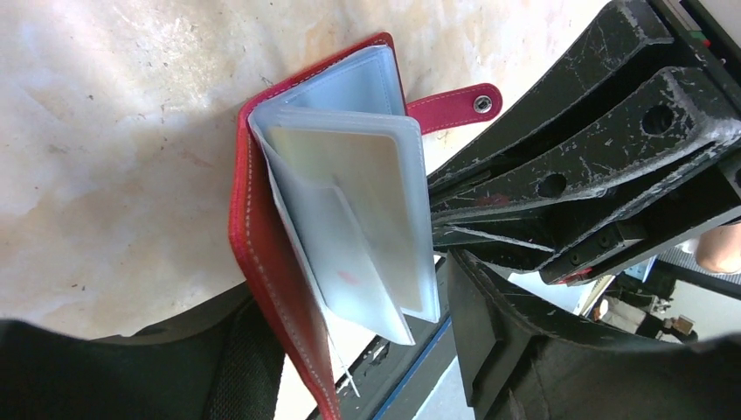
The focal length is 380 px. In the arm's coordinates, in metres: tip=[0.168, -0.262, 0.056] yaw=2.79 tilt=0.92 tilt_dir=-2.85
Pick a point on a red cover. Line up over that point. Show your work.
Red cover: pixel (276, 289)
Going straight down, the gripper lands at: (376, 259)
Offset right in the picture ~ -0.055 m
Offset up in the picture ~ 0.020 m (measured parallel to the ground, though from here the point appears below the landing spot)
Picture right, in the arm's axes = (cos(yaw), sin(yaw)) = (cos(2.79), sin(2.79)) = (-0.939, 0.344)
Picture up, in the arm's axes = (-sin(yaw), cos(yaw)) = (-0.344, -0.939)
Move = offset right * picture right + offset up * picture up = -0.055 * (-0.939, 0.344) + 0.020 * (-0.344, -0.939) = (0.045, -0.038) m
Target = tip + move = (0.168, -0.262) + (0.045, -0.038) = (0.213, -0.300) m
Length of the move = sqrt(0.045**2 + (-0.038)**2) = 0.059 m
Lined up before the move (within 0.02 m)? 0.059 >= 0.02, so no
